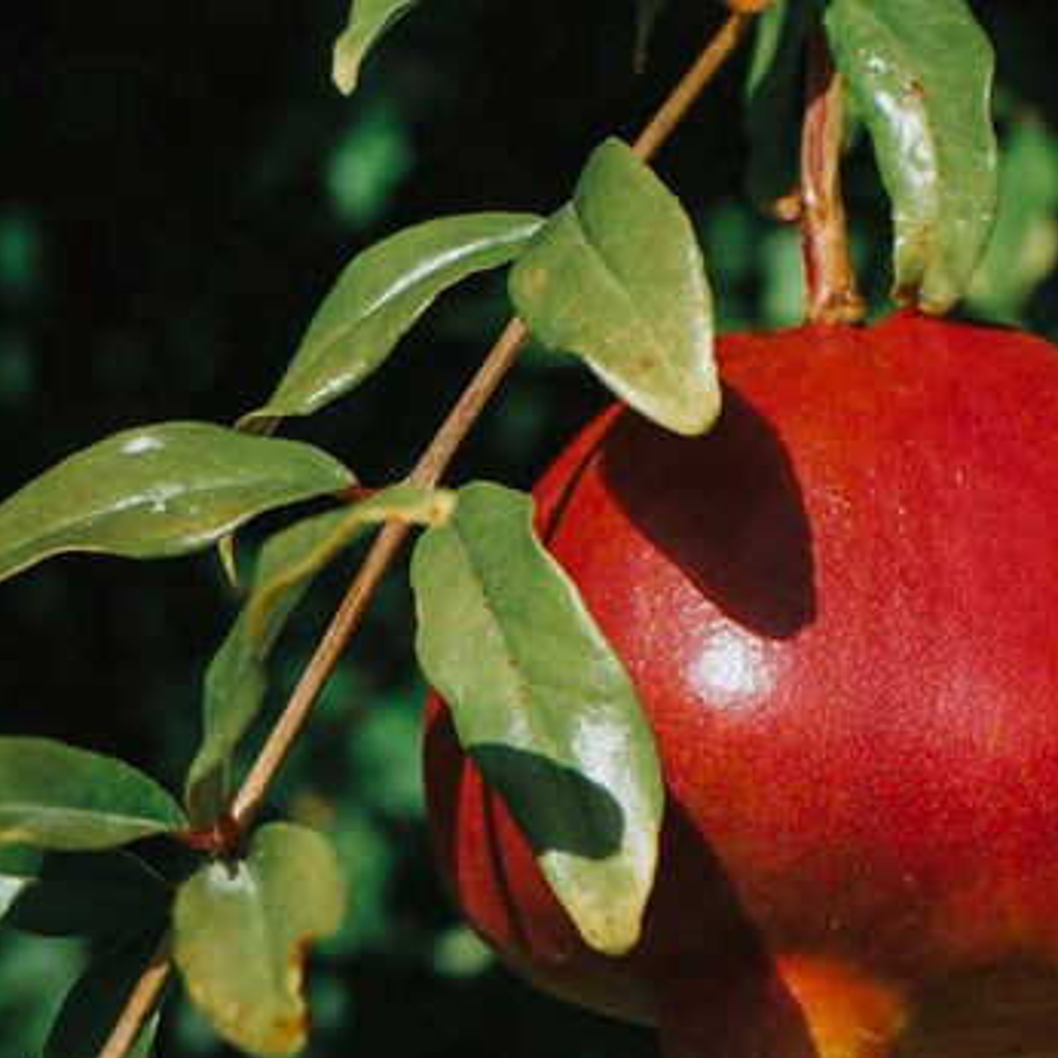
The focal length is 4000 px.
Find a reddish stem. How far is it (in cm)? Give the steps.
Location: (827, 197)
Endpoints: (817, 29), (833, 325)
Span in the image = sqrt((833 - 817)^2 + (325 - 29)^2) = 296 px
Real span ≈ 3.4 cm
Distance = focal length * real span / span in the image = 4000 * 3.4 / 296 = 45.9 cm
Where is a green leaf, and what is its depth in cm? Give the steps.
Location: (539, 710)
Endpoints: (460, 496), (637, 937)
Span in the image = sqrt((637 - 460)^2 + (937 - 496)^2) = 475 px
Real span ≈ 4.6 cm
Distance = focal length * real span / span in the image = 4000 * 4.6 / 475 = 38.7 cm
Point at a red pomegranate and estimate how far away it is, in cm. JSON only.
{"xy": [894, 753], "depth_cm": 39.7}
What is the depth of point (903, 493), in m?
0.404
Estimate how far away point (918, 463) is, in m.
0.407
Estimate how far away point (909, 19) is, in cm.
44.4
